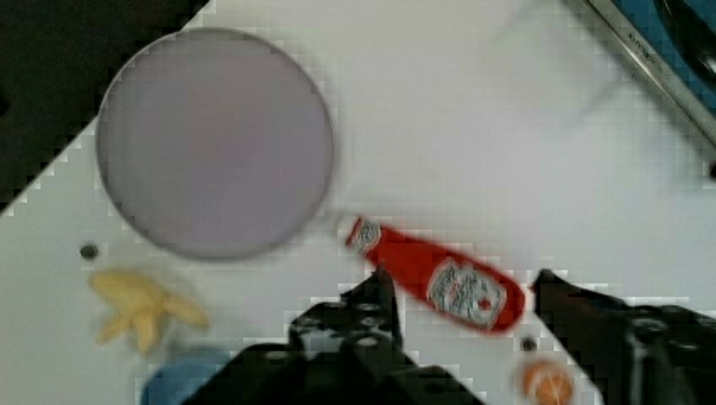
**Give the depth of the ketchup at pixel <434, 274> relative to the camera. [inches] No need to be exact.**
20 in.

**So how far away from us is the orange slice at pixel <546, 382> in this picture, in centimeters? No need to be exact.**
Roughly 54 cm.

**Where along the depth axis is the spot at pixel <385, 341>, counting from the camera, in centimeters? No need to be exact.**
It's about 11 cm away.

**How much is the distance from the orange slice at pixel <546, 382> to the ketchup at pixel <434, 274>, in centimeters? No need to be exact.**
approx 17 cm

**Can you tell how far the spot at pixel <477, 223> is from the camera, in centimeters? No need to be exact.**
About 55 cm.

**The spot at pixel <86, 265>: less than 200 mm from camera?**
Nope.

